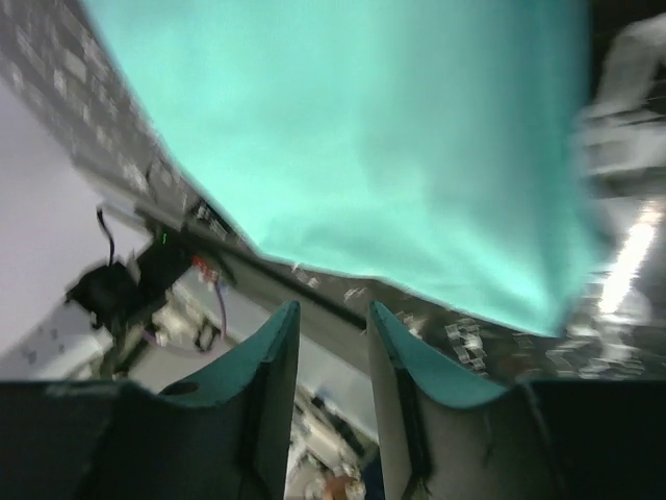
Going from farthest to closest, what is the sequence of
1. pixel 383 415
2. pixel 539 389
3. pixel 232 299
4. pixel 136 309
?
pixel 232 299 → pixel 136 309 → pixel 383 415 → pixel 539 389

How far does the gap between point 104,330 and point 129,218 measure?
314mm

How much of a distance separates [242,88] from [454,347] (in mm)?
205

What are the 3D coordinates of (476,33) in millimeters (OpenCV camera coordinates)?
(36, -57, 105)

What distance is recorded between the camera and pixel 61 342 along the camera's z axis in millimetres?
451

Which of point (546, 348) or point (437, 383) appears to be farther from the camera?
point (546, 348)

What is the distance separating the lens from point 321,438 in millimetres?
1105

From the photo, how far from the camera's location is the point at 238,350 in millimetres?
97

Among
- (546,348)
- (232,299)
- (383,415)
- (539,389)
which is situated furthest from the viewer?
(232,299)

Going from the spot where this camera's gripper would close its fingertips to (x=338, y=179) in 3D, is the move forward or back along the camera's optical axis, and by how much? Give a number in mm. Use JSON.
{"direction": "forward", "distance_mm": 36}

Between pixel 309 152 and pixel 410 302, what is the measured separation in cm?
12.8

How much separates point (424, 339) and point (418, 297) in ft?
0.186

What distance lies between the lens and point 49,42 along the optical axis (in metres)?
0.332

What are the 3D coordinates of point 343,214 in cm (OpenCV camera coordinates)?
(0.3, -2.0, 20.2)

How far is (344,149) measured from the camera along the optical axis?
16.7 cm

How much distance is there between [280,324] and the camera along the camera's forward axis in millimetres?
115

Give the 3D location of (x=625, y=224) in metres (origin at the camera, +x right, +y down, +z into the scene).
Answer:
(0.091, -0.009, 0.127)

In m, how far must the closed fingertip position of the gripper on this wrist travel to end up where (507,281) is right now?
0.074

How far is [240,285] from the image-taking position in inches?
21.56

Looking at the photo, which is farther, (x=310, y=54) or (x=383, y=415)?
(x=310, y=54)

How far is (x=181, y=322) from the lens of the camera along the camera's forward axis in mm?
1419

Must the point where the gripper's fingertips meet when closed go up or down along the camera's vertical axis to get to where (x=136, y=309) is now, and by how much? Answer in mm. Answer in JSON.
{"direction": "down", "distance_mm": 49}

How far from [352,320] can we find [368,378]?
134 millimetres

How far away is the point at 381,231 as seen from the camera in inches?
7.67

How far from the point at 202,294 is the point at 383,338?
0.796 metres

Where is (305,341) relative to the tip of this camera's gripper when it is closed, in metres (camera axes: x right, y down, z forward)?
(-0.041, 0.098, 0.403)
